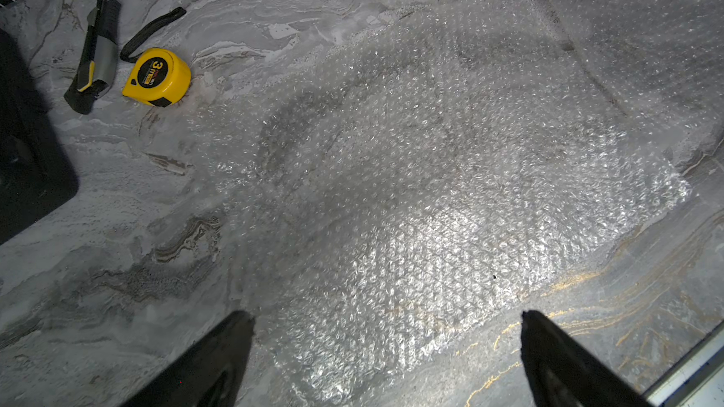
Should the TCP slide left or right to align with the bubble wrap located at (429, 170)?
Right
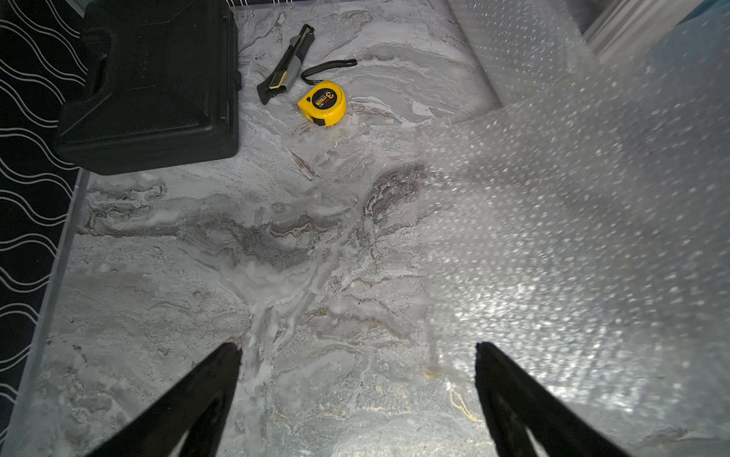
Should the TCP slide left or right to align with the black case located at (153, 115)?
Left
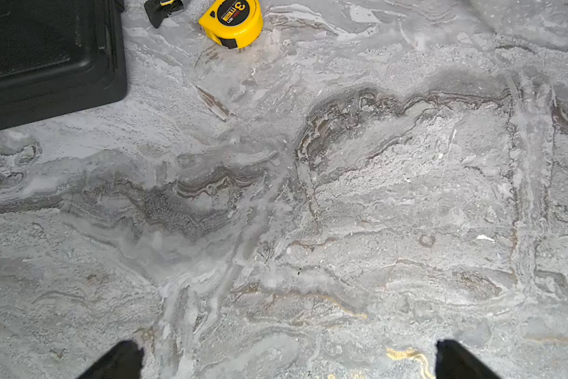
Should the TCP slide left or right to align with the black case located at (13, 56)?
Left
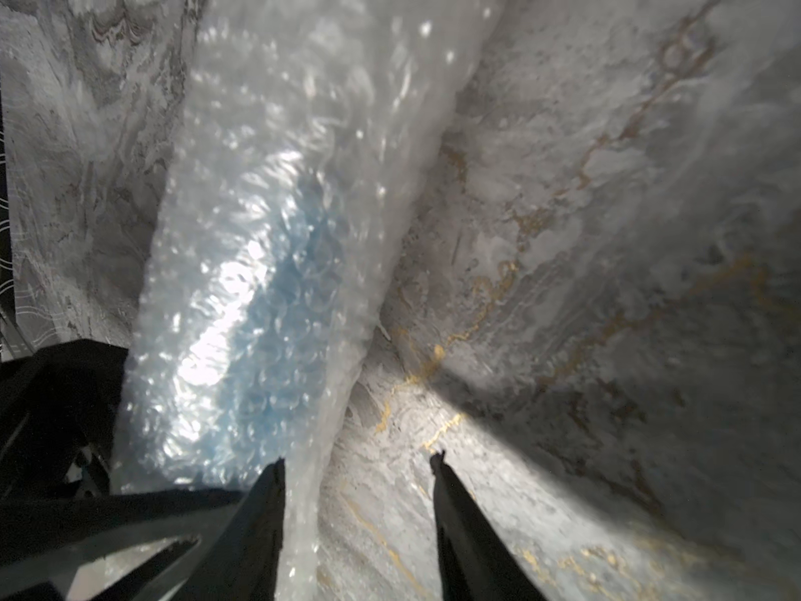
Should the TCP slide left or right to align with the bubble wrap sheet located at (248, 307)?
Left
